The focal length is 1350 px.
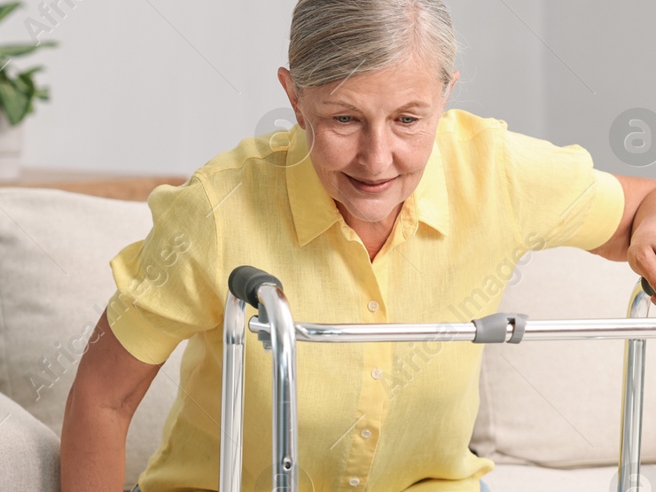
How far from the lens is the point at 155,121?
3.50 metres

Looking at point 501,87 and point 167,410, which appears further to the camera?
point 501,87

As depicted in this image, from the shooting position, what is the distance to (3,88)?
2.87 metres

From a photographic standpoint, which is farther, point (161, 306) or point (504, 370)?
point (504, 370)

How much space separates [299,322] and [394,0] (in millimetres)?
309

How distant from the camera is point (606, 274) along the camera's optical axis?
211 cm

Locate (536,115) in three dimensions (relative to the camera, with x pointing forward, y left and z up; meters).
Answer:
(4.40, -0.68, 0.43)

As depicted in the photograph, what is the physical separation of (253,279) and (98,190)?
166 cm

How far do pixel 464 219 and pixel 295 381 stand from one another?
0.39 metres

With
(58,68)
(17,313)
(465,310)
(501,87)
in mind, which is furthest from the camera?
(501,87)

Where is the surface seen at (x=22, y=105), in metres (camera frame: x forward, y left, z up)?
(2.87, 0.62, 0.28)

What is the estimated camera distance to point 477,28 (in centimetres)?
416

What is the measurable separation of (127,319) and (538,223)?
455 millimetres

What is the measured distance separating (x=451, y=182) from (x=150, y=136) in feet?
6.98

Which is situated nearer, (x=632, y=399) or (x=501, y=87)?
(x=632, y=399)

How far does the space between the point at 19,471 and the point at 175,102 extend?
215 cm

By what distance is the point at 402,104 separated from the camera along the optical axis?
1.25m

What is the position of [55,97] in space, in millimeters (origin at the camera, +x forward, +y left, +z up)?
(3282, 636, 348)

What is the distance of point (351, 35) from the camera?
1228mm

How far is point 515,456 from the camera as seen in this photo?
2.06m

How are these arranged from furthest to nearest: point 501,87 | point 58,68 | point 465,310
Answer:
1. point 501,87
2. point 58,68
3. point 465,310

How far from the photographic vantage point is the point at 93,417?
1.37m

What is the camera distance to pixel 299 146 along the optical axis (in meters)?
1.40
